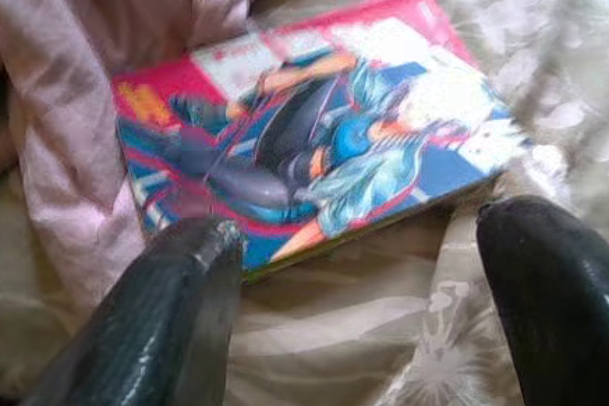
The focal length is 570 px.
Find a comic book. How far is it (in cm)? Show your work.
Position in the image: (314, 131)
Edge pixels: (135, 195), (484, 76)
Apparent size = sqrt((484 - 135)**2 + (195 - 76)**2) = 369 px
Real size ~ 21.3 cm
Distance from the camera = focal length * real size / apparent size = 570 * 21.3 / 369 = 32.9 cm
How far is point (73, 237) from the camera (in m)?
0.303
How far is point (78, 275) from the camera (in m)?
0.303
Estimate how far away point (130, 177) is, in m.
0.320
